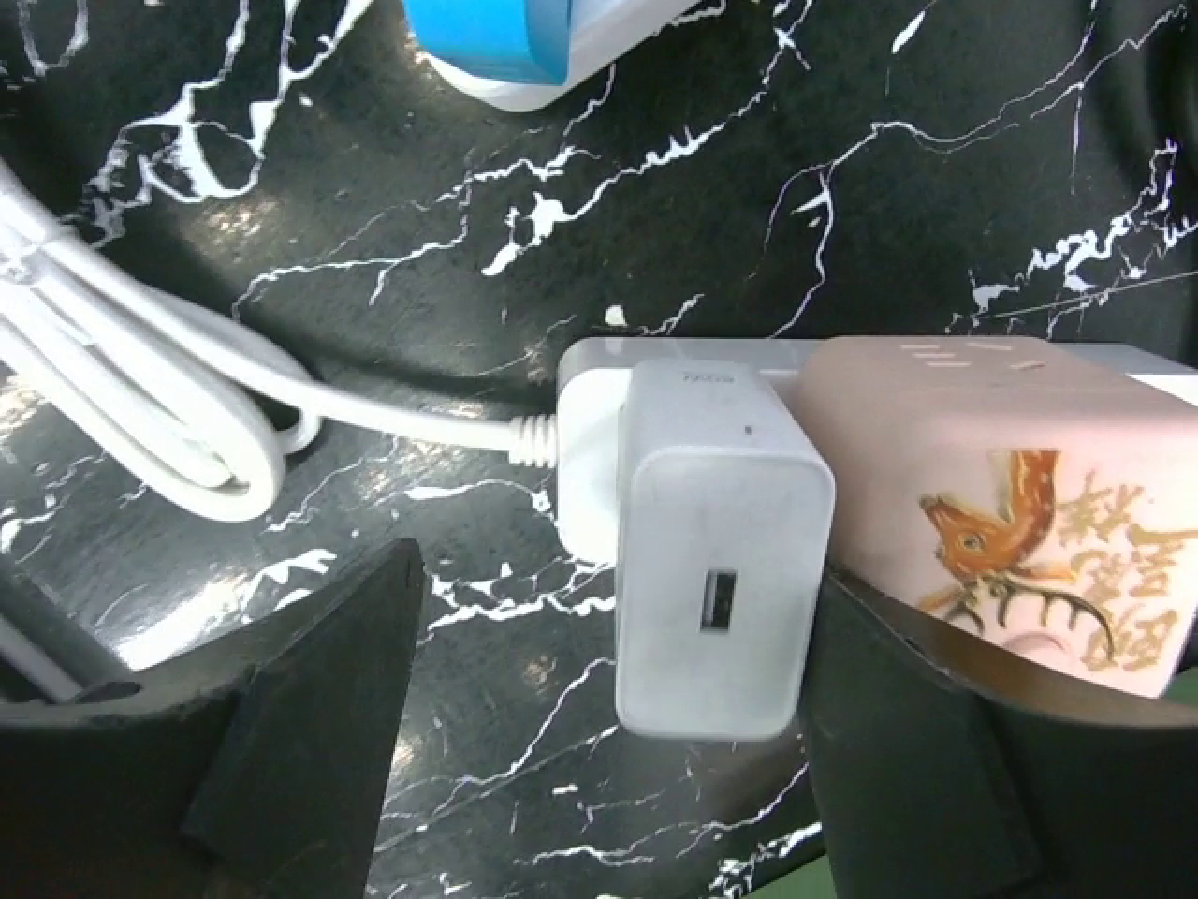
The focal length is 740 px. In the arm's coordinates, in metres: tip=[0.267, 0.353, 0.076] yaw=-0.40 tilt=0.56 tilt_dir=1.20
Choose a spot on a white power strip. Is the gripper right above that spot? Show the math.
White power strip: pixel (596, 366)
Spot straight below the gripper: (600, 513)
Error right in the picture ~ 0.000 m
Error up in the picture ~ 0.034 m
Picture right, in the arm's axes = (cos(yaw), sin(yaw)) = (cos(-0.40), sin(-0.40)) = (0.921, -0.389)
Picture up, in the arm's axes = (-sin(yaw), cos(yaw)) = (0.389, 0.921)
Move = error right * picture right + error up * picture up = 0.000 * (0.921, -0.389) + 0.034 * (0.389, 0.921) = (0.013, 0.031) m
Goal = tip + move = (0.267, 0.353) + (0.013, 0.031) = (0.280, 0.384) m
Length of the move = sqrt(0.013**2 + 0.031**2) = 0.034 m
Lined up (within 0.02 m)? 0.034 >= 0.02, so no
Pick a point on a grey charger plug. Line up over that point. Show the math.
Grey charger plug: pixel (725, 486)
Spot straight below the gripper: (600, 513)
Error right in the picture ~ 0.020 m
Error up in the picture ~ 0.028 m
Picture right, in the arm's axes = (cos(yaw), sin(yaw)) = (cos(-0.40), sin(-0.40)) = (0.921, -0.389)
Picture up, in the arm's axes = (-sin(yaw), cos(yaw)) = (0.389, 0.921)
Move = error right * picture right + error up * picture up = 0.020 * (0.921, -0.389) + 0.028 * (0.389, 0.921) = (0.029, 0.018) m
Goal = tip + move = (0.267, 0.353) + (0.029, 0.018) = (0.296, 0.371) m
Length of the move = sqrt(0.029**2 + 0.018**2) = 0.034 m
Lined up before moving (within 0.02 m)? 0.034 >= 0.02, so no
